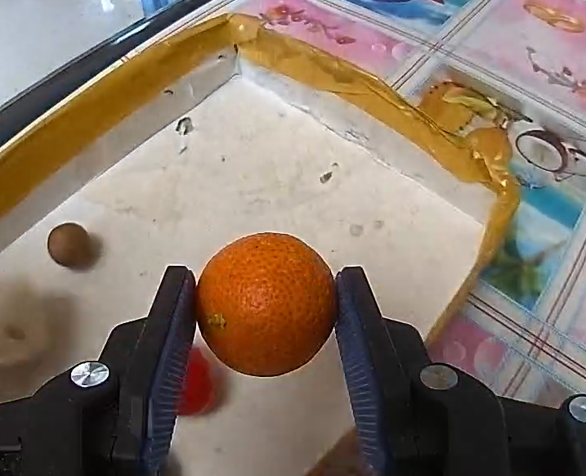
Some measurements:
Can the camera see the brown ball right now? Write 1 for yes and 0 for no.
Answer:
1
